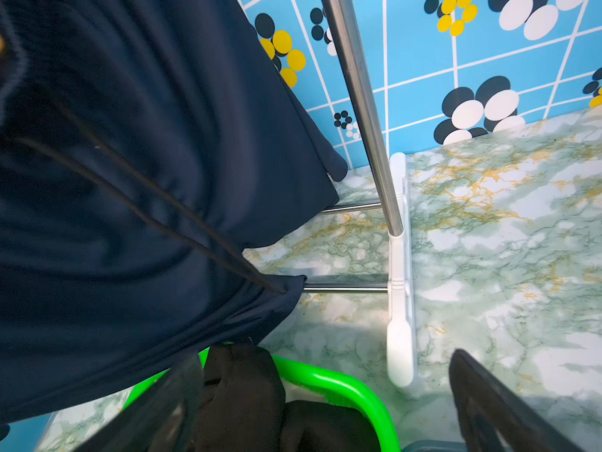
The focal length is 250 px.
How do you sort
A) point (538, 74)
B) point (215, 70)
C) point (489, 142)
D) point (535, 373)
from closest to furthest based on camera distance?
point (215, 70), point (535, 373), point (538, 74), point (489, 142)

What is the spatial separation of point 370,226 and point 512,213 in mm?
226

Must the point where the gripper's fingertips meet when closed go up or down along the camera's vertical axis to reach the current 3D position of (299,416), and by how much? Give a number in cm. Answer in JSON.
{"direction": "down", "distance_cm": 12.0}

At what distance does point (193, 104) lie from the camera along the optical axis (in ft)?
0.72

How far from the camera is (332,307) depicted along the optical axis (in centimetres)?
42.3

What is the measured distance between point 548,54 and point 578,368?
0.43 metres

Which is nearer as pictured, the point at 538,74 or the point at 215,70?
the point at 215,70

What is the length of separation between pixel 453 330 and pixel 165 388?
0.36 metres

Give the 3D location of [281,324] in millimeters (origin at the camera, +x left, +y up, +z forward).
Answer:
(32, -161, 447)

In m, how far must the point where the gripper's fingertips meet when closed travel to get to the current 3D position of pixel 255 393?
0.20

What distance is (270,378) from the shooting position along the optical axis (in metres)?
0.27

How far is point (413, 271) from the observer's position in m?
0.40

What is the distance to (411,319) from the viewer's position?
1.073 ft

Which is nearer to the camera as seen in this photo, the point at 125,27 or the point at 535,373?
the point at 125,27

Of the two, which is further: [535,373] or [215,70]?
[535,373]

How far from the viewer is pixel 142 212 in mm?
222

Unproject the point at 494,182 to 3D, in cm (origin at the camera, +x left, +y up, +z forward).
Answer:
(-34.0, 7.0, 41.9)

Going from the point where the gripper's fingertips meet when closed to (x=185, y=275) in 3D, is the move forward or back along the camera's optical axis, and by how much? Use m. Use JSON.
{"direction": "forward", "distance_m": 0.162}

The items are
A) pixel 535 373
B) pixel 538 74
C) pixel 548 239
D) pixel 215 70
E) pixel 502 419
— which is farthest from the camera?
pixel 538 74

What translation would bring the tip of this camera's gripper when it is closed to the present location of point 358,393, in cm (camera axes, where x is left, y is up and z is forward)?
(-5.2, -10.9, 16.0)

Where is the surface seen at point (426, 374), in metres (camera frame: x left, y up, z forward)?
(-0.161, -0.177, 0.314)

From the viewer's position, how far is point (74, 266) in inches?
8.04

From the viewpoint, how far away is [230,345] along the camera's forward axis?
1.055ft

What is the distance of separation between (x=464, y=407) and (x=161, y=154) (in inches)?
9.78

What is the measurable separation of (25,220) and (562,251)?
22.03 inches

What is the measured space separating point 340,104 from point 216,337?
437 millimetres

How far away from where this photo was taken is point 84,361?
0.697 feet
